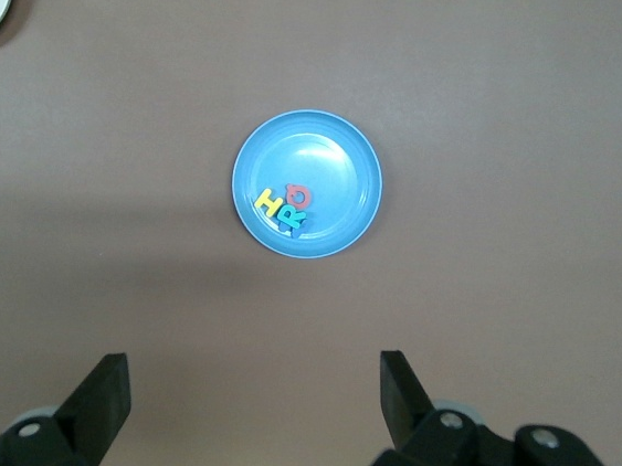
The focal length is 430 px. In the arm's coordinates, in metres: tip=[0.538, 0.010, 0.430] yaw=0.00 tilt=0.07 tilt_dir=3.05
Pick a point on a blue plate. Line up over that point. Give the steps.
Blue plate: pixel (307, 176)
Where the gripper would land: (294, 212)
Error right in the image: about 0.018 m
Error up in the image: about 0.048 m
Image right, in the arm's axes = (cos(yaw), sin(yaw)) = (cos(0.00), sin(0.00)) = (1.000, 0.000)
Image up, in the arm's axes = (-sin(yaw), cos(yaw)) = (0.000, 1.000)
Move = error right * image right + error up * image up = 0.018 * (1.000, 0.000) + 0.048 * (0.000, 1.000) = (0.018, 0.048) m
Target = tip + move = (0.538, 0.010) + (0.018, 0.048) = (0.556, 0.058) m
Distance to move = sqrt(0.018^2 + 0.048^2) = 0.051 m
Lined up already (within 0.02 m)? 0.051 >= 0.02, so no
